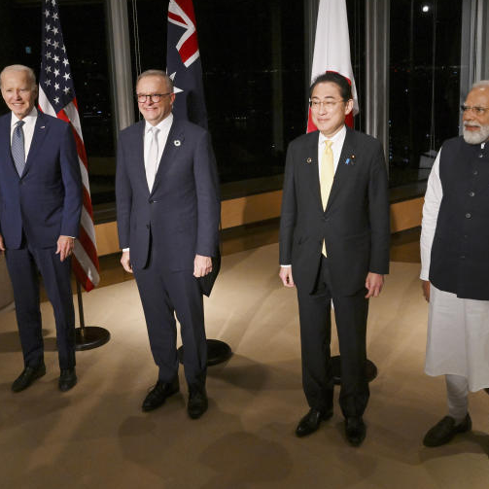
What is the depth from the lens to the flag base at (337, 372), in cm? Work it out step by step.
Edges: (330, 372), (377, 367)
Real size across the view ≈ 26.7 cm
Size in the image = √((377 - 330)² + (372 - 367)²) = 47 px
Focal length ≈ 590 px
Distance = focal length · real size / size in the image = 590 · 26.7 / 47 = 335.2 cm
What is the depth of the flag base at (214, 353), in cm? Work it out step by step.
Edges: (177, 352), (233, 352)
Real size across the view ≈ 34.2 cm
Size in the image = 233 - 177 = 56 px
Distance = focal length · real size / size in the image = 590 · 34.2 / 56 = 360.3 cm
